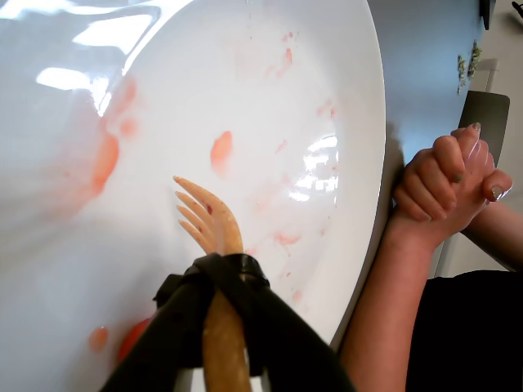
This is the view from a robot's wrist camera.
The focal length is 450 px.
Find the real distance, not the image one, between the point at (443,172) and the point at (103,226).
30.3 cm.
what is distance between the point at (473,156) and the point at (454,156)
2.9 cm.
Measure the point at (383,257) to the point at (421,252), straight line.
3.7 cm.
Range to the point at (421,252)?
39.4 cm.
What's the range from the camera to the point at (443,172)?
37.0 cm.
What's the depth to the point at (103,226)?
13.8 cm.
